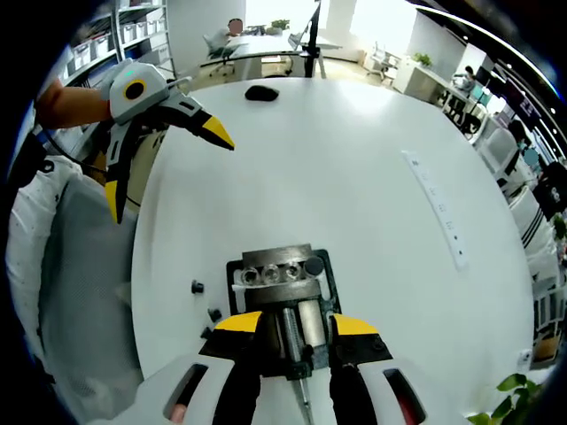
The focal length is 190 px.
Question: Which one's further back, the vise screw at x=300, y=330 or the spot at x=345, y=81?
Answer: spot at x=345, y=81

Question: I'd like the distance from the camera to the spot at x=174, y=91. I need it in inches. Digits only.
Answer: 6.7

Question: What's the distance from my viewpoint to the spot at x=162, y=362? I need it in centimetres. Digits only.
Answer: 16.4

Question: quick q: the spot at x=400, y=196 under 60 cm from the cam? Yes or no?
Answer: yes

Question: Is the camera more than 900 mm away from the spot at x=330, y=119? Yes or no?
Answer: no

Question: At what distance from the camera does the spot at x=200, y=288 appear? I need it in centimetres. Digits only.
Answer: 21.3

